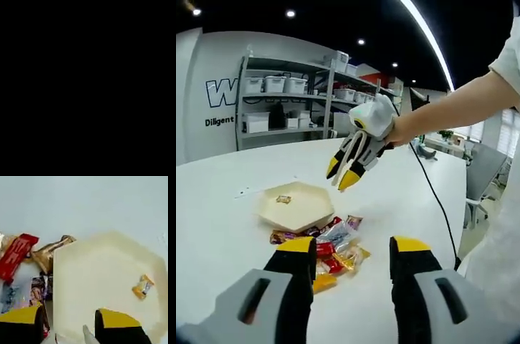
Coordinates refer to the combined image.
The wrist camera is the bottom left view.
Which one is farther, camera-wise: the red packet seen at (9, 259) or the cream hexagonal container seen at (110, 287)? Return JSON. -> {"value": "cream hexagonal container"}
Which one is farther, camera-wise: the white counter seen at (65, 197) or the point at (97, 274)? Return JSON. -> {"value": "white counter seen at (65, 197)"}
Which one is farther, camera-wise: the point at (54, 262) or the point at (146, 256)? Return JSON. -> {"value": "point at (146, 256)"}
